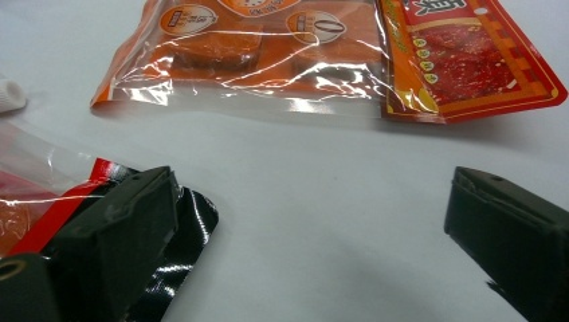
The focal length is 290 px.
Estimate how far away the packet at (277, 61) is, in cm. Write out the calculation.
Physical size ≈ 25.5 cm
Edges: (112, 61), (545, 61)
Size in pixels = 545 - 112 = 433 px
Depth = focal length × physical size / size in pixels = 290 × 25.5 / 433 = 17.1 cm
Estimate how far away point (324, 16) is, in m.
0.19
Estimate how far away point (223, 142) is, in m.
0.16
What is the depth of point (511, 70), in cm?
15.9
